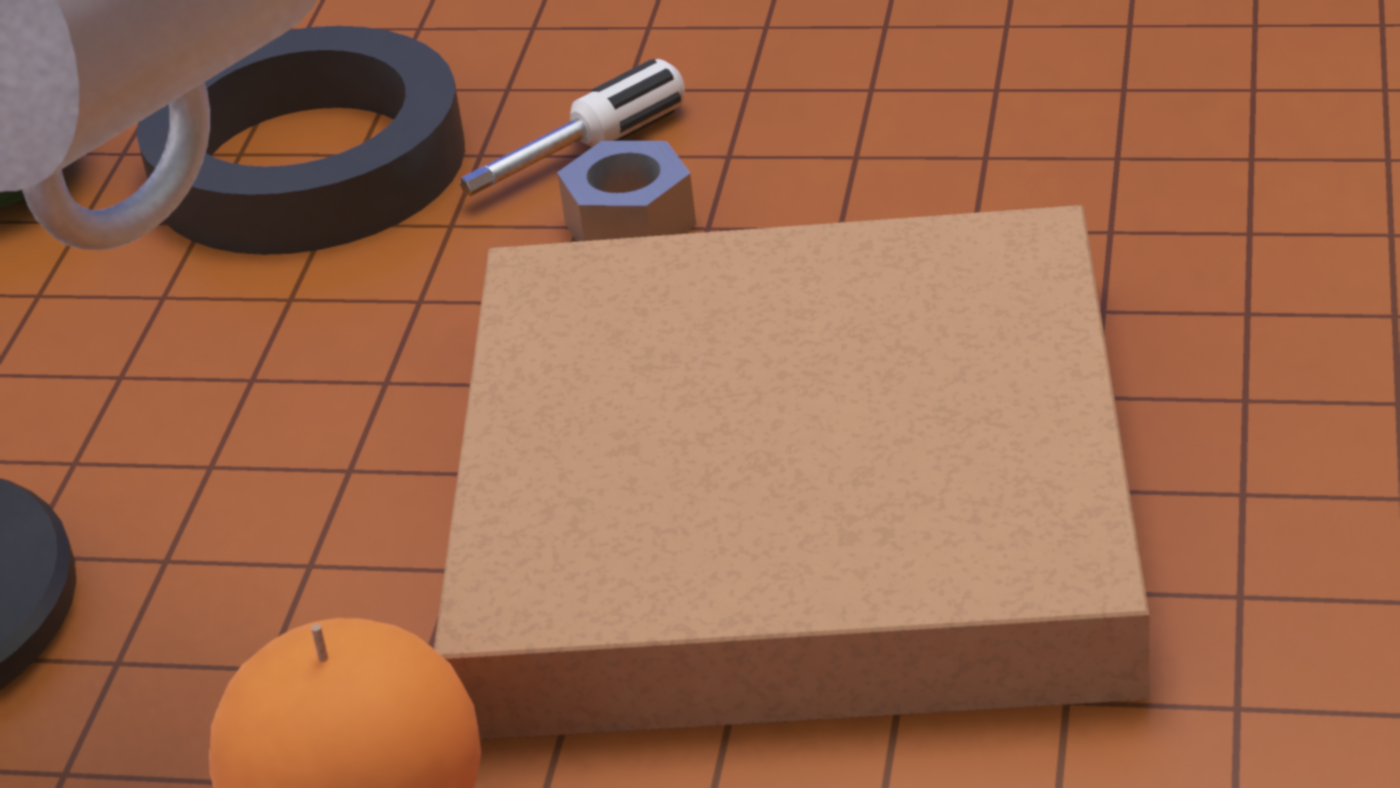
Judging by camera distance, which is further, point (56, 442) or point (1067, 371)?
point (56, 442)

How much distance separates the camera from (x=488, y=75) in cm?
103.7

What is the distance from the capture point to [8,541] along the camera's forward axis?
32.42 inches

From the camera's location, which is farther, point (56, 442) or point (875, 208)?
point (875, 208)

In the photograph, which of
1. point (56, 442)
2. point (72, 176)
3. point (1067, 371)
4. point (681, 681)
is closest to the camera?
point (681, 681)

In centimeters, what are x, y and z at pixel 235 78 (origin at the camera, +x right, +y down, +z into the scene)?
(-16.3, -11.1, 101.1)

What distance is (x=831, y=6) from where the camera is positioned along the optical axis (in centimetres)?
105.3

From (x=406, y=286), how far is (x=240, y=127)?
12.6 centimetres

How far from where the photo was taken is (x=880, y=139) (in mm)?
976

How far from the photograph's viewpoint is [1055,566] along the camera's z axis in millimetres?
744

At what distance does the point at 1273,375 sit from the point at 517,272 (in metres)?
0.229

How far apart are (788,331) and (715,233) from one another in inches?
2.31

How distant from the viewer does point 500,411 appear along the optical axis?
822mm

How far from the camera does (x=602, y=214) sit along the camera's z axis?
3.034ft

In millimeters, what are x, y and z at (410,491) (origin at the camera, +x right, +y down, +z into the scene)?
(-85, 29, 846)

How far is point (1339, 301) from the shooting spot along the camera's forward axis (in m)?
0.876

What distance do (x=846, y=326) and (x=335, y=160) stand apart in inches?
8.22
